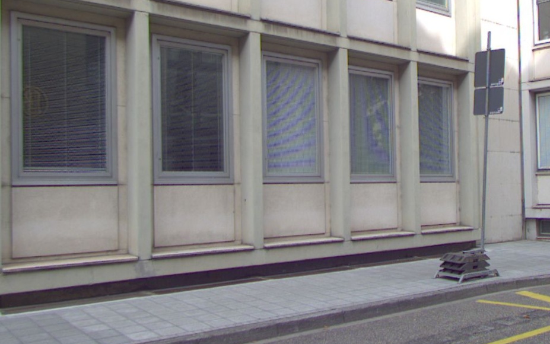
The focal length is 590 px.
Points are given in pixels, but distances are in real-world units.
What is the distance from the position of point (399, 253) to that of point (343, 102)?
328 centimetres

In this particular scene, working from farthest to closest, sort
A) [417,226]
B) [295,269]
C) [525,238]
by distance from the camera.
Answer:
1. [525,238]
2. [417,226]
3. [295,269]

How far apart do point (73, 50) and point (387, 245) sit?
6646 mm

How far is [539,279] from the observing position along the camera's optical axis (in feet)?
31.3

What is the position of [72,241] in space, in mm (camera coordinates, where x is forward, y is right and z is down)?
(8464, -2791, 933)

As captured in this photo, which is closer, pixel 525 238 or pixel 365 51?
pixel 365 51

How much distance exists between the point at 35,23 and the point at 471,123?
913cm

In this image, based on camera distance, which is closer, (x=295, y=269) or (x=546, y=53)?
(x=295, y=269)

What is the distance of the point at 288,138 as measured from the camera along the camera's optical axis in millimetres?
10643

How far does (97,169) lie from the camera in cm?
869

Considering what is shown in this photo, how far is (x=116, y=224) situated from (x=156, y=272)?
89 cm

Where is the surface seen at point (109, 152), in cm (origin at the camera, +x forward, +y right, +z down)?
(877, -237, -28)

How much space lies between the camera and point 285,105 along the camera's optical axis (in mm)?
10623

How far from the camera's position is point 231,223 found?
987cm

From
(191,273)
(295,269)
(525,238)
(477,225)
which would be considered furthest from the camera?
(525,238)

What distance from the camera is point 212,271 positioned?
31.1ft

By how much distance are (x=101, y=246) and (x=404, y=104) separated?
22.0 ft

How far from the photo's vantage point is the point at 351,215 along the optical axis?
11024mm

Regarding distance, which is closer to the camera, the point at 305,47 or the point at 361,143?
the point at 305,47

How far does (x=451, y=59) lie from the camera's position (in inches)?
502

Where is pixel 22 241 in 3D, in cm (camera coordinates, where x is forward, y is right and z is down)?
(809, -331, 89)

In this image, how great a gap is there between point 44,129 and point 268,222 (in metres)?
6.14

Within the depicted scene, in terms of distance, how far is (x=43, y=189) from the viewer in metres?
8.27
